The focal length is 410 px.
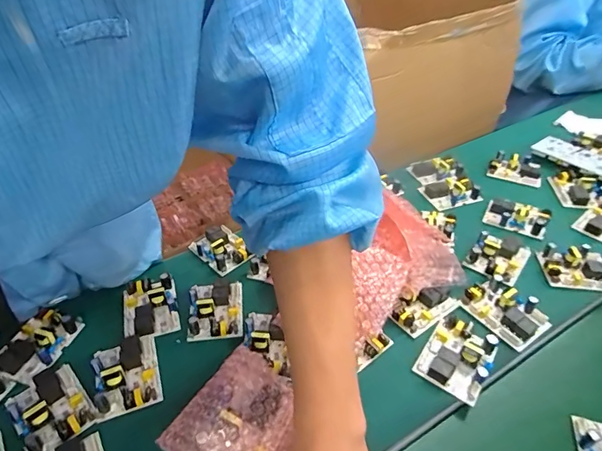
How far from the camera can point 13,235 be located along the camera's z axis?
272mm

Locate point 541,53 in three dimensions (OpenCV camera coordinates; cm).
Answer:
(59.1, -42.8, 103.4)

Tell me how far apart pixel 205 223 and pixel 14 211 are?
708 mm

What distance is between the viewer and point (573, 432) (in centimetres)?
41.6

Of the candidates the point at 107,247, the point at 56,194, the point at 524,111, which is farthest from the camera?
the point at 524,111

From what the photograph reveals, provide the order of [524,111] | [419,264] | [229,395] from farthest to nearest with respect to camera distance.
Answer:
1. [524,111]
2. [419,264]
3. [229,395]

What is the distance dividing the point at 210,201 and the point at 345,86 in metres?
0.757

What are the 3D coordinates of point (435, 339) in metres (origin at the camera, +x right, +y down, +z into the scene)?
(0.145, 0.123, 0.461)

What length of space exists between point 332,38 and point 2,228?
0.854 ft

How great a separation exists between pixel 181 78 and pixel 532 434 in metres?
0.450

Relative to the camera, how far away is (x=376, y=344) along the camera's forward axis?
44.5cm

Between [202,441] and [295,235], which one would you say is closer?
[295,235]

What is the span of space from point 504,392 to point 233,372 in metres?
0.291

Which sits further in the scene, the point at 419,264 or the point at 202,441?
the point at 419,264

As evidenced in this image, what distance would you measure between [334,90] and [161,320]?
0.336 meters

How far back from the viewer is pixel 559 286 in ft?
1.754

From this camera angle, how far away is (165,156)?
26.1 cm

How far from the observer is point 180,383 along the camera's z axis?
431mm

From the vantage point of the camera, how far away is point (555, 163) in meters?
0.737

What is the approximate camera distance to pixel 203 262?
0.576 m

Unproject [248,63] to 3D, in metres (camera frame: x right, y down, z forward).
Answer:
(-0.031, -0.096, 0.236)

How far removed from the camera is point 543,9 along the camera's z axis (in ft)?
3.342

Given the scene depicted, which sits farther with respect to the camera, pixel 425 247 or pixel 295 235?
pixel 425 247
